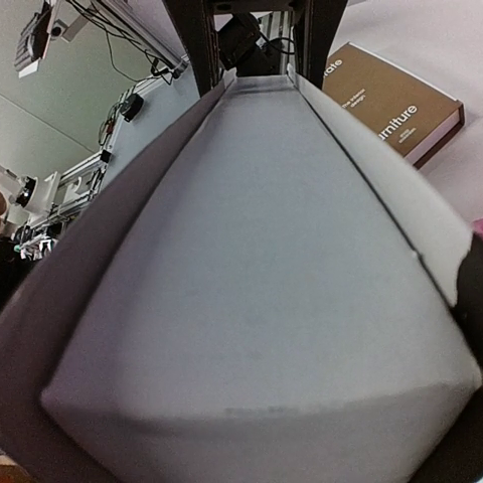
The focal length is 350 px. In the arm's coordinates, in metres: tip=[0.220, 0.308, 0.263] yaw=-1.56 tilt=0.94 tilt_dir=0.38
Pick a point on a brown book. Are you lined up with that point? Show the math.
Brown book: at (392, 97)
Where the gripper would land, going straight down: (301, 415)
Error right in the picture ≈ 0.028 m
Error up in the picture ≈ 0.325 m
Picture right, in the arm's axes = (cos(yaw), sin(yaw)) = (cos(-1.56), sin(-1.56)) = (0.011, -1.000)
Picture up, in the arm's axes = (-sin(yaw), cos(yaw)) = (1.000, 0.011)
Move = error right × picture right + error up × picture up = 0.028 × (0.011, -1.000) + 0.325 × (1.000, 0.011) = (0.325, -0.024) m
New position = tip + move = (0.220, 0.308) + (0.325, -0.024) = (0.545, 0.284) m
Distance to move = √(0.325² + (-0.024)²) = 0.326 m
Lined up (within 0.02 m)? 0.326 ≥ 0.02, so no
